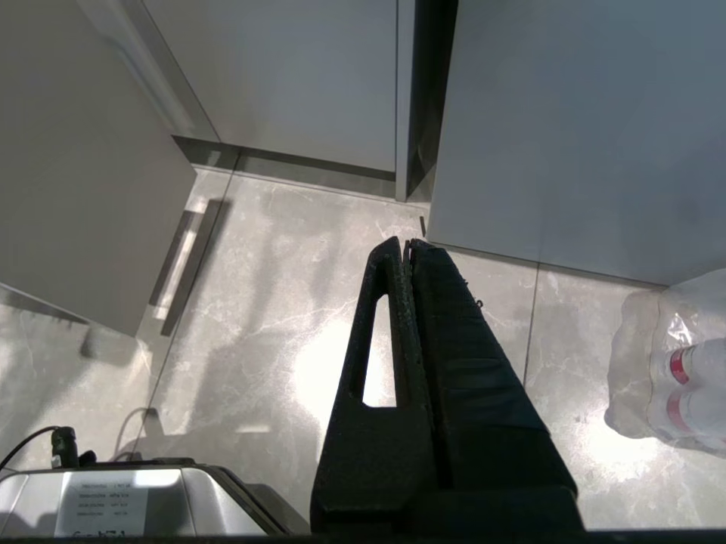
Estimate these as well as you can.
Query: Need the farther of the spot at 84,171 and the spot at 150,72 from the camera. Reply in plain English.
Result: It's the spot at 150,72.
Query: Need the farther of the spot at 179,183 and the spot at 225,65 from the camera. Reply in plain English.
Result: It's the spot at 179,183.
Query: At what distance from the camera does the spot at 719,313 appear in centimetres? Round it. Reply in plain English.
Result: Close to 69 cm.
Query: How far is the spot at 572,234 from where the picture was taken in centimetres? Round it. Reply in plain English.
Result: Depth: 72 cm.
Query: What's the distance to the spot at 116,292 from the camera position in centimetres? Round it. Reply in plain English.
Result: That's 72 cm.
